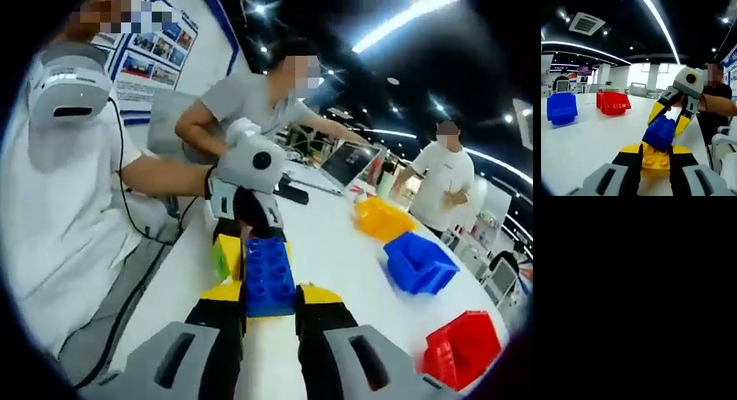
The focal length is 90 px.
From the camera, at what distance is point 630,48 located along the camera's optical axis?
3699 mm

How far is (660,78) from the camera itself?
15.220 feet

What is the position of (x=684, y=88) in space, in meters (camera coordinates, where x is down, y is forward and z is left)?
(-0.025, 0.189, -0.110)

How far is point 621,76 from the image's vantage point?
5492mm

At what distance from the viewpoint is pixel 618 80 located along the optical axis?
18.194ft

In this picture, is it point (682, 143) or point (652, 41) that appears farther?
point (652, 41)

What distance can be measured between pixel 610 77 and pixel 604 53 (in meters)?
2.296

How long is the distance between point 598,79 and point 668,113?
601.4 centimetres

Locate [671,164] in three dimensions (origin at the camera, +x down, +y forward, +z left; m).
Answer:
(0.069, 0.066, -0.031)

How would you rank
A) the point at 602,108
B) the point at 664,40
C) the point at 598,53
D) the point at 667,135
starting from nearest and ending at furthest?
the point at 667,135 < the point at 602,108 < the point at 664,40 < the point at 598,53

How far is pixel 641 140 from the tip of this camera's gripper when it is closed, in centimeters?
7.1

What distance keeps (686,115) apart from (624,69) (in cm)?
569.9

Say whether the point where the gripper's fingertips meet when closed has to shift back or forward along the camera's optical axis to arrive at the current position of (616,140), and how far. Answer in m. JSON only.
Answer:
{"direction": "forward", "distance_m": 0.051}

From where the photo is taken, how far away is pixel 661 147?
8.8cm

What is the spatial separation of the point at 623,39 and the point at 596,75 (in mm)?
3938

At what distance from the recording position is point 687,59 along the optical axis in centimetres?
351.3

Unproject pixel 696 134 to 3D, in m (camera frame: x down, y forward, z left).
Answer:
(0.112, 0.202, -0.170)

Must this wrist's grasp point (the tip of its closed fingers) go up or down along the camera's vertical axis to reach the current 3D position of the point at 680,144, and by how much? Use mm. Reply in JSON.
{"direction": "down", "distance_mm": 48}

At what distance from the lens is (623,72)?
545.2 centimetres

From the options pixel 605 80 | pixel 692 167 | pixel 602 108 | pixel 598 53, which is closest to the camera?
pixel 692 167

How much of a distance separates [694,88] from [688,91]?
0.80 inches

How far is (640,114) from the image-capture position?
375 millimetres

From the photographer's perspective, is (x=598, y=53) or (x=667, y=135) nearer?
(x=667, y=135)

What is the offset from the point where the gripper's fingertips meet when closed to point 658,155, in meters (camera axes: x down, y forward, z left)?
(0.006, -0.038, -0.004)

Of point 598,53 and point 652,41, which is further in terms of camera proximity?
point 598,53

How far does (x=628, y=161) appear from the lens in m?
0.064

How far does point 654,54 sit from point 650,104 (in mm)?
4114
